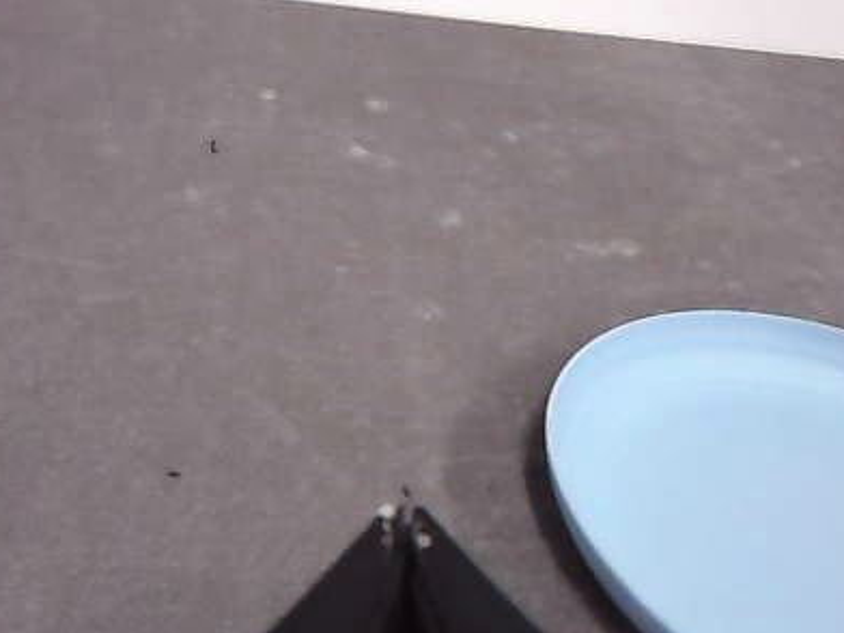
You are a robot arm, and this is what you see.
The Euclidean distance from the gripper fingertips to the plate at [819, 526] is 23.4 centimetres.
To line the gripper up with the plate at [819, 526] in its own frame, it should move 13.6 centimetres to the right and 9.7 centimetres down.
